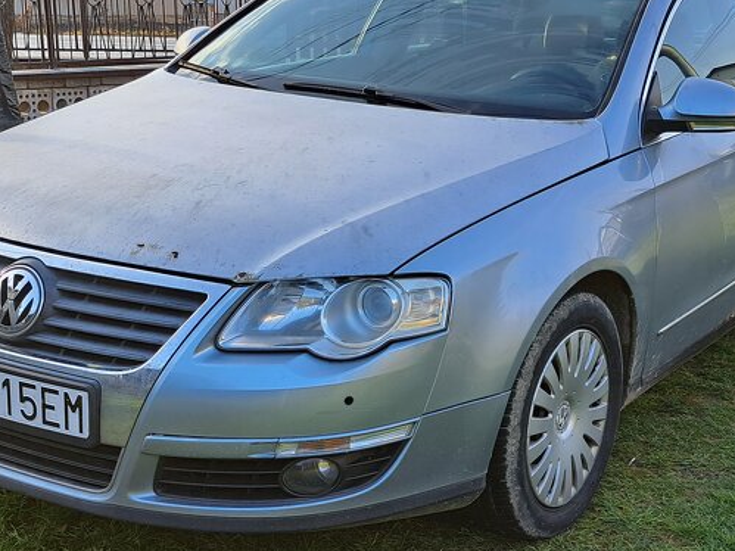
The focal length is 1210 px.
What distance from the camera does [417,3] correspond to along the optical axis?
4.38 m

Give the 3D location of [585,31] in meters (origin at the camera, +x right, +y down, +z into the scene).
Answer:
(0.73, -0.81, 4.08)

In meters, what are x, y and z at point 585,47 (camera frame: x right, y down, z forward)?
(0.72, -0.75, 4.01)

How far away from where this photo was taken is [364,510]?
295cm

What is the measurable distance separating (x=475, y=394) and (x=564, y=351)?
46 centimetres

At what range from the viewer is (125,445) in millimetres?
2869

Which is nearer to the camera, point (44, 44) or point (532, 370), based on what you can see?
point (532, 370)

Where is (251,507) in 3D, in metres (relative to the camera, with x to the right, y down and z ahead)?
(-0.28, 0.56, 2.89)

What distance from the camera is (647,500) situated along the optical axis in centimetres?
378

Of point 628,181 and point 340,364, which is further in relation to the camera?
point 628,181

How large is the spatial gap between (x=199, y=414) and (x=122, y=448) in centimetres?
22

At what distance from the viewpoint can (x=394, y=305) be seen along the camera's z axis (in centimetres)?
292

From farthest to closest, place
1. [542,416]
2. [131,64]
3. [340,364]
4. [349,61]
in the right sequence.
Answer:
[131,64], [349,61], [542,416], [340,364]

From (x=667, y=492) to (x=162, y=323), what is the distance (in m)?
1.84

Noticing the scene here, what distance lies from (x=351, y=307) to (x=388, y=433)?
320 millimetres

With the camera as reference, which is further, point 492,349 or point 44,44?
point 44,44

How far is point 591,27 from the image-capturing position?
4098mm

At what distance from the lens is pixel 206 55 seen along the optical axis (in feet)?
15.0

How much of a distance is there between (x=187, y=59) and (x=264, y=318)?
203 centimetres

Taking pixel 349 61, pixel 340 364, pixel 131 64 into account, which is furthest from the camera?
pixel 131 64

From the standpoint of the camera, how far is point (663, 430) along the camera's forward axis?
437cm

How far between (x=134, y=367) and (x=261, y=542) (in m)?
0.82

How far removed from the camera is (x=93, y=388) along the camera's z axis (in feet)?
9.39
